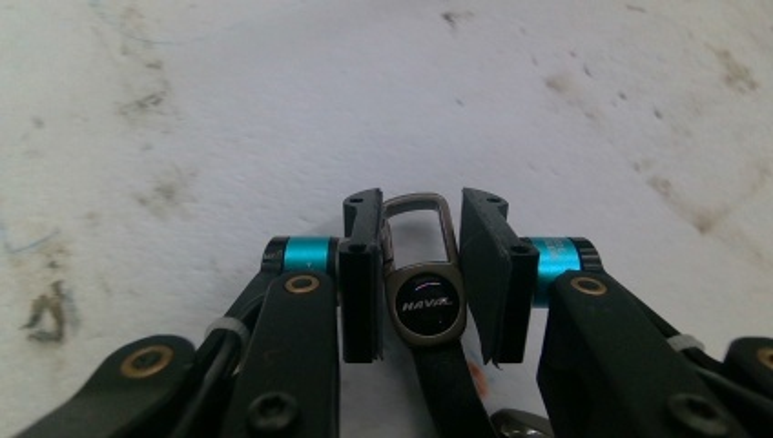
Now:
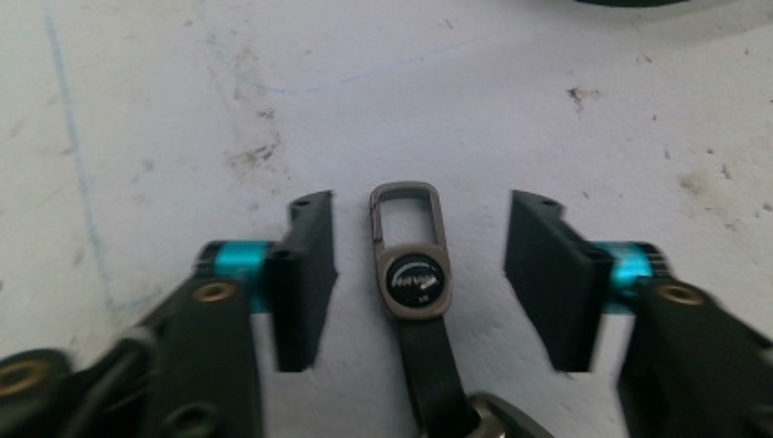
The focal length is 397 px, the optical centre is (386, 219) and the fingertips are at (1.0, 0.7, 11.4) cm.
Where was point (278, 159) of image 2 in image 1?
[167, 104]
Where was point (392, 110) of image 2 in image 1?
[277, 48]
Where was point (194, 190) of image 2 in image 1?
[86, 140]
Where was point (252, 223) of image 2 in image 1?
[145, 161]
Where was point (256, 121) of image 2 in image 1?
[144, 72]
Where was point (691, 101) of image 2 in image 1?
[555, 12]
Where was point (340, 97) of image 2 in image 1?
[225, 42]
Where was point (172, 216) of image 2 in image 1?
[66, 165]
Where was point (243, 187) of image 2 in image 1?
[134, 131]
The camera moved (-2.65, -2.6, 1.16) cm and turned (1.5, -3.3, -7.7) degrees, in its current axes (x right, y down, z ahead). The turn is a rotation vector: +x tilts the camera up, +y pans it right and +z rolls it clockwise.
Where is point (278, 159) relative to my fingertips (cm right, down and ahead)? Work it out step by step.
Same point in image 1: (167, 104)
Lens distortion: small
Corrected for the turn = (167, 104) rotated by (-1.5, 3.3, 7.7) degrees = (213, 92)
Shift in y = 92 - 159 = -67 px
Pixels from centre = 92 - 219 = -127 px
Depth = (focal length * move down - pixels from centre * move ahead) / shift = (397 * (-2.6) - (-127) * 1.16) / (-67) = (-1032.2 - (-147.32)) / (-67) = -884.88 / (-67) = 13.2 cm
Right of the camera = (x - centre x) * depth / focal length = (278 - 386) * 13.2 / 397 = -3.6 cm
Down from the camera = (y - centre y) * depth / focal length = (159 - 219) * 13.2 / 397 = -2.0 cm
From the fingertips = (right, down, depth) - fingertips = (-3.6, -2.0, 13.2) - (1.0, 0.7, 11.4) = (-4.6, -2.7, 1.8) cm
Would closing now pinch that exact spot? no
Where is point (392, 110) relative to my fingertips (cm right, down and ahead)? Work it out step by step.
Same point in image 1: (277, 48)
Lens distortion: small
Corrected for the turn = (277, 48) rotated by (-1.5, 3.3, 7.7) degrees = (325, 51)
Shift in x = 325 - 392 = -67 px
Pixels from centre = 325 - 386 = -61 px
Depth = (focal length * move right - pixels from centre * move ahead) / shift = (397 * (-2.65) - (-61) * 1.16) / (-67) = (-1052.05 - (-70.76)) / (-67) = -981.29 / (-67) = 14.6 cm
Right of the camera = (x - centre x) * depth / focal length = (392 - 386) * 14.6 / 397 = 0.2 cm
Down from the camera = (y - centre y) * depth / focal length = (110 - 219) * 14.6 / 397 = -4.0 cm
From the fingertips = (right, down, depth) - fingertips = (0.2, -4.0, 14.6) - (1.0, 0.7, 11.4) = (-0.8, -4.7, 3.2) cm
Would closing now pinch that exact spot? no
